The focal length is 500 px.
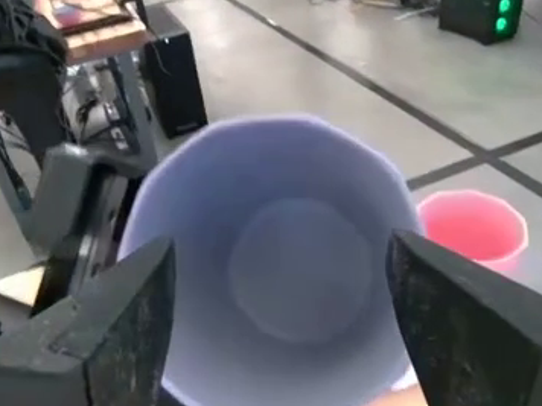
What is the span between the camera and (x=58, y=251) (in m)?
0.15

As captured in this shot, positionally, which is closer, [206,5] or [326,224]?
[326,224]

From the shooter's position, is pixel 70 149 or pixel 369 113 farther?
pixel 369 113

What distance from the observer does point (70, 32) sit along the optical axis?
64.01 inches

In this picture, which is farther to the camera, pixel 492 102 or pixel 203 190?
pixel 492 102

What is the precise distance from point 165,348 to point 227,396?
0.187 ft

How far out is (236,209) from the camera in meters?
0.17

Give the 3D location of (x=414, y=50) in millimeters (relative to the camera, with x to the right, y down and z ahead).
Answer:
(1029, -1099, 3615)

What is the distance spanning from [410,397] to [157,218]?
34.7 cm

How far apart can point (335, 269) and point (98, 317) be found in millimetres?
118

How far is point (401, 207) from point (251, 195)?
0.05 m

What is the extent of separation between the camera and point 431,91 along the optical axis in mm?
3117

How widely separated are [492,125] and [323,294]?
2.86 m

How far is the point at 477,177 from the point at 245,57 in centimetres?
208.8

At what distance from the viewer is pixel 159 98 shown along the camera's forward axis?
8.579ft

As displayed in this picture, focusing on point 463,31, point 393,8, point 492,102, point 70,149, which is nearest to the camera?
point 70,149

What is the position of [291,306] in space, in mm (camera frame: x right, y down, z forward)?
(7, 36, 178)

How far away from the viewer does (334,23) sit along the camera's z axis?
13.749ft

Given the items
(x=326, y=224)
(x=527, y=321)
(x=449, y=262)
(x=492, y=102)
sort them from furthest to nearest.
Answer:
(x=492, y=102) → (x=326, y=224) → (x=449, y=262) → (x=527, y=321)

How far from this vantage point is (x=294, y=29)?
4.18m

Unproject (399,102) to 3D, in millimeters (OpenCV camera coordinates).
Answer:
(773, -612, 3055)

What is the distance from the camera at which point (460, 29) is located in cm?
374.7

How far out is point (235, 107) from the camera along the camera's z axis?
10.515ft
